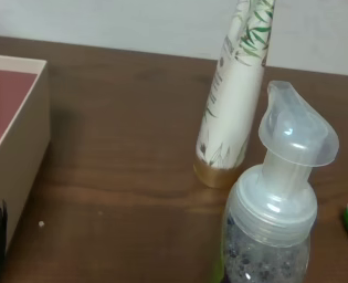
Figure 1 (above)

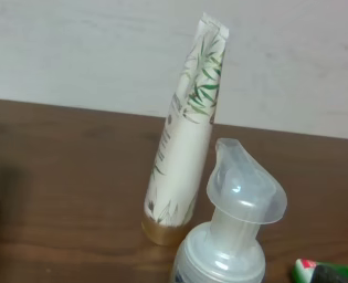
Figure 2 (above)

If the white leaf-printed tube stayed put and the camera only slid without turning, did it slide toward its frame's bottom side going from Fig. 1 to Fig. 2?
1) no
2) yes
1
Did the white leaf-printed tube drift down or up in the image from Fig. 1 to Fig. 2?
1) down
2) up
1
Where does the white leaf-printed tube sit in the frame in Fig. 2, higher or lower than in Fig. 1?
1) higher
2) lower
2
